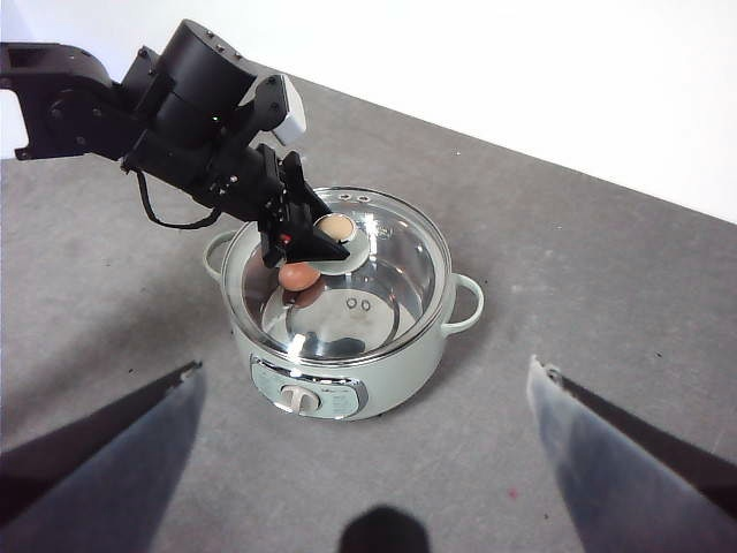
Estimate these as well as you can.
1. Checking: how far is the spot at pixel column 387, row 37 from my camera right now (centimeters)? Round it.
roughly 87 cm
2. Checking: how far is the spot at pixel column 500, row 441 from my camera right now (centimeters)? Round it.
roughly 56 cm
3. Checking: how far is the spot at pixel column 81, row 177 from my camera right now (centimeters)? Round it.
roughly 83 cm
4. Checking: how far is the spot at pixel column 715, row 88 from my camera right now (centimeters)? Round it.
roughly 67 cm
5. Checking: how far is the spot at pixel column 706, row 212 from my camera right now (centimeters)? Round it.
roughly 79 cm
